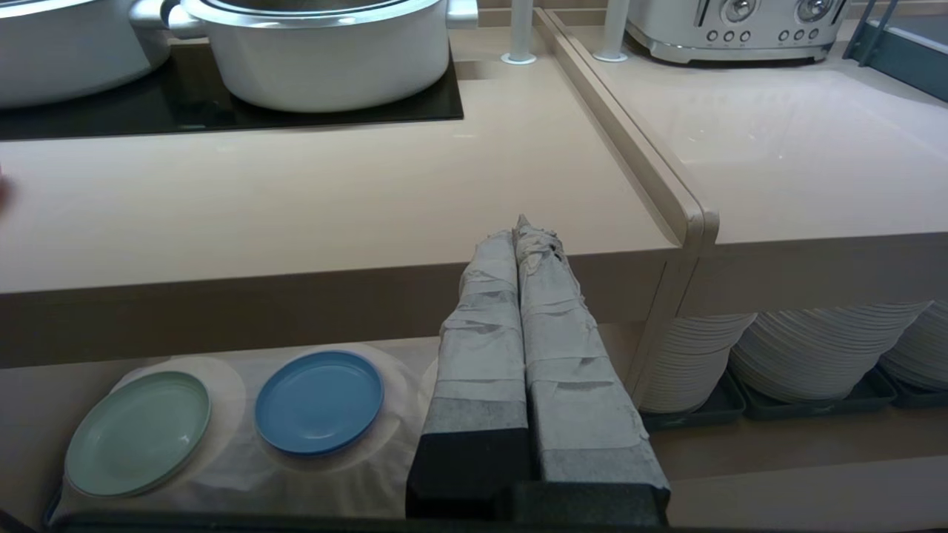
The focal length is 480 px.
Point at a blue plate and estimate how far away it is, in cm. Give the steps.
Pixel: (321, 397)
Endpoints: (256, 424), (382, 382)
Span in the image = √((382 − 256)² + (424 − 382)²) = 133 px
Actual span ≈ 19.2 cm
Distance = focal length × actual span ÷ span in the image = 480 × 19.2 ÷ 133 = 69.3 cm
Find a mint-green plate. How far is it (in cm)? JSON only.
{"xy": [136, 437], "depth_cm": 70.1}
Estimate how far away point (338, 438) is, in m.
0.686
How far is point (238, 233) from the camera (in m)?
0.409
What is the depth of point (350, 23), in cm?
50.9
